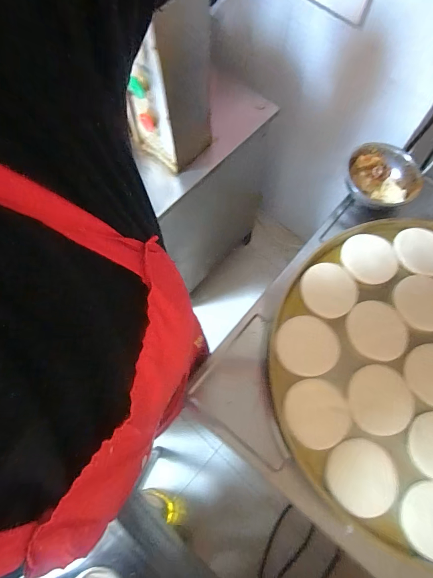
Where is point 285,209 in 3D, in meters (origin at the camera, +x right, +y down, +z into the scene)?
(0.321, -0.363, 1.422)

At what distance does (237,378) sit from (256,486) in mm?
685

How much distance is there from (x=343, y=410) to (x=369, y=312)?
0.715ft

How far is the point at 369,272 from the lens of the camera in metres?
0.675

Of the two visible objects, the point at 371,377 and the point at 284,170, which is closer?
the point at 371,377

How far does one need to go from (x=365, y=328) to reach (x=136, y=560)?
0.625m

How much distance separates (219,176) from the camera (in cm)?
146.6

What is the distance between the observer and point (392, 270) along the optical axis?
2.213 feet

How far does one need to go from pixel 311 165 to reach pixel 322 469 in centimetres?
110.8

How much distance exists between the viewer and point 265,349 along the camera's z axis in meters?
0.660

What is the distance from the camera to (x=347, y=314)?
639 millimetres

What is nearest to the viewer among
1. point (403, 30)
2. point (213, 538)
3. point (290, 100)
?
point (403, 30)

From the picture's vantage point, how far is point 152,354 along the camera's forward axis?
0.215 m

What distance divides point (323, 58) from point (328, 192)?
1.512 ft

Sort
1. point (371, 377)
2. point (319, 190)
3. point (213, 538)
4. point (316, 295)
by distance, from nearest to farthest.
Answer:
point (371, 377) → point (316, 295) → point (213, 538) → point (319, 190)

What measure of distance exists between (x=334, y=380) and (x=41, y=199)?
0.583 meters

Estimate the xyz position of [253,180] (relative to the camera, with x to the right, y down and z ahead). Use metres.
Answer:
(0.173, -0.492, 1.433)

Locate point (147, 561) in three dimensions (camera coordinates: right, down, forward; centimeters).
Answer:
(-12.8, 50.8, 53.9)

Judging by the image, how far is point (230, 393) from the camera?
0.625 metres

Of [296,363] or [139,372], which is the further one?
[296,363]

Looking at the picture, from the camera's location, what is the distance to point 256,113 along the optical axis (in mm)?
881

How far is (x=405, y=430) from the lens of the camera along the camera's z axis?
542 millimetres
